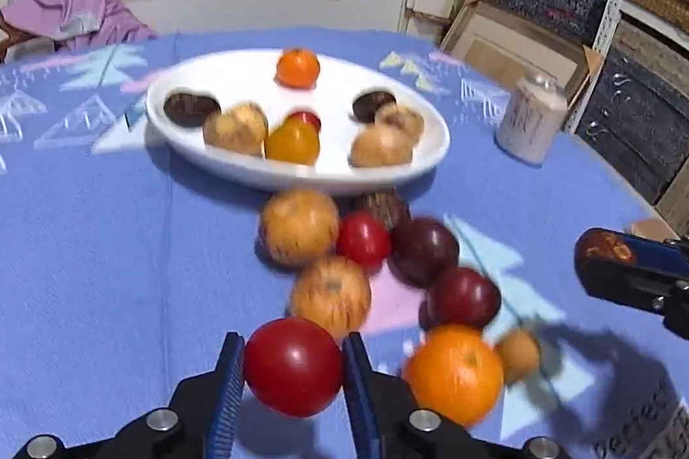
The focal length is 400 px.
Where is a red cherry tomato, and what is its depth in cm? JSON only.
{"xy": [292, 359], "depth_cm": 10.9}
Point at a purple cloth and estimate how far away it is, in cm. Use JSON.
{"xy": [82, 19], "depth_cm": 80.8}
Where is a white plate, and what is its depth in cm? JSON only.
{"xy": [238, 77], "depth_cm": 38.7}
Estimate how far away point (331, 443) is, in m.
0.16
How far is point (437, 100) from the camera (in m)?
0.46
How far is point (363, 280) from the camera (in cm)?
18.9
